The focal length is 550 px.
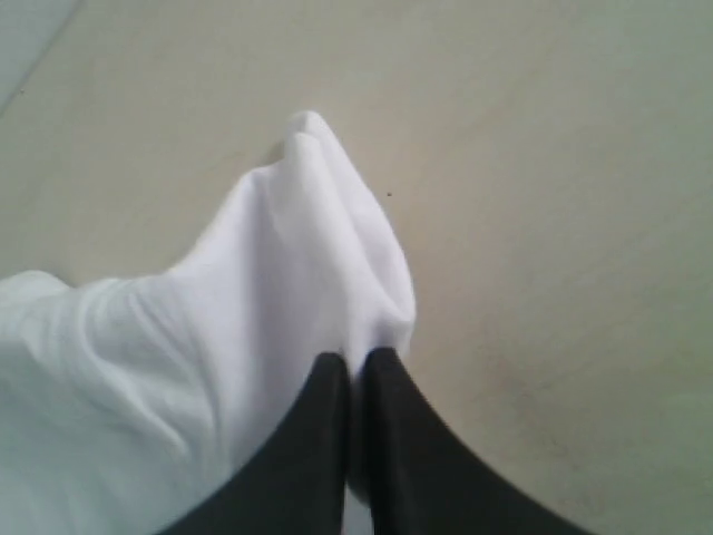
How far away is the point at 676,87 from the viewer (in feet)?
0.398

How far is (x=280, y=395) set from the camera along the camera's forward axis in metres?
0.148

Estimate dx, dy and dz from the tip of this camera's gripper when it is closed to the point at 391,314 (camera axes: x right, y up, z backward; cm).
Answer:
(0.8, 1.6, -1.6)

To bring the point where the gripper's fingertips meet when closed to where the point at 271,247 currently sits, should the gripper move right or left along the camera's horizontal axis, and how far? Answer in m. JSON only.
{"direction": "left", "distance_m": 0.025}

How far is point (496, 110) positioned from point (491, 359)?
0.206ft

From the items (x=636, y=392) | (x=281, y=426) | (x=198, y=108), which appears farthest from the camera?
(x=198, y=108)

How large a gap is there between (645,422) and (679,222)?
4.3cm

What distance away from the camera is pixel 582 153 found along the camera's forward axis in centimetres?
13.0

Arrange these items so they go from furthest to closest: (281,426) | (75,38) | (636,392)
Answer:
(75,38) → (636,392) → (281,426)

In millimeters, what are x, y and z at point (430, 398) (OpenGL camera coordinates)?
(20, -40, -142)

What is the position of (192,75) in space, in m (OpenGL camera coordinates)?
(-0.058, 0.060, -0.197)

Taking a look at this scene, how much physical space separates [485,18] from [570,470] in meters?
0.113

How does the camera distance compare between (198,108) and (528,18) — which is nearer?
(528,18)

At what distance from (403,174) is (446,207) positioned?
16 mm

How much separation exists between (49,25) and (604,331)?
0.246 metres

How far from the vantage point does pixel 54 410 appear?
0.589 ft

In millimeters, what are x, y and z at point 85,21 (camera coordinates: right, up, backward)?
(-112, 93, -231)

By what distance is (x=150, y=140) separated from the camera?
0.670 feet

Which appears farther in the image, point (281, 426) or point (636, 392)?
point (636, 392)

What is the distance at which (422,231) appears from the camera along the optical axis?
0.148m

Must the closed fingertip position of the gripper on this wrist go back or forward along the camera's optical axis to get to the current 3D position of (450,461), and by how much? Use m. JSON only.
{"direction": "back", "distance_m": 0.045}

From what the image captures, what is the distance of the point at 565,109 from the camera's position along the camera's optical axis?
0.436 feet

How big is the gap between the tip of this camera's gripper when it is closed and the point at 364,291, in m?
0.026

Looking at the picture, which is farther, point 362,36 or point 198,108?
point 198,108

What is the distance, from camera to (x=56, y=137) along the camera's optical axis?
0.234m

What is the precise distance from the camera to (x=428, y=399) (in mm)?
143

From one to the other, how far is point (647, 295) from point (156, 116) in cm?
17.0
